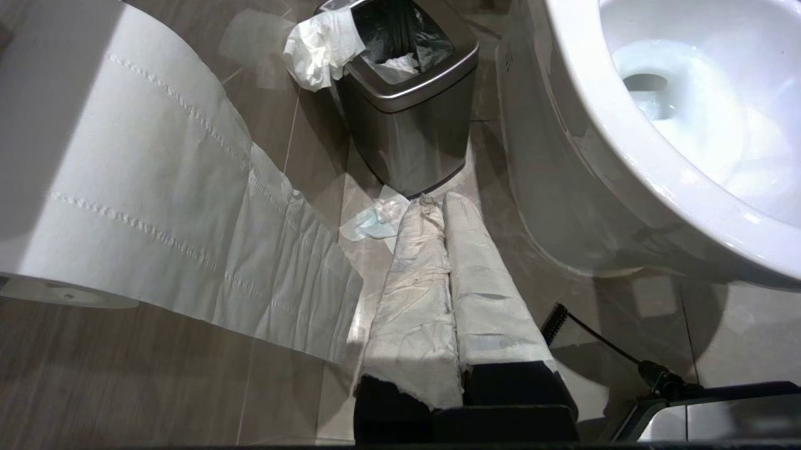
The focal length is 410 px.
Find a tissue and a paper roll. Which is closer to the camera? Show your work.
Tissue: at (323, 41), depth ~ 57.2 cm
Paper roll: at (157, 216), depth ~ 14.8 cm
Compare the depths: 14.8 < 57.2
Answer: paper roll
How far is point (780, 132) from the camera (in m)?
0.460
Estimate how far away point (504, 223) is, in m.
0.772
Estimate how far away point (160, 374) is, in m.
0.299
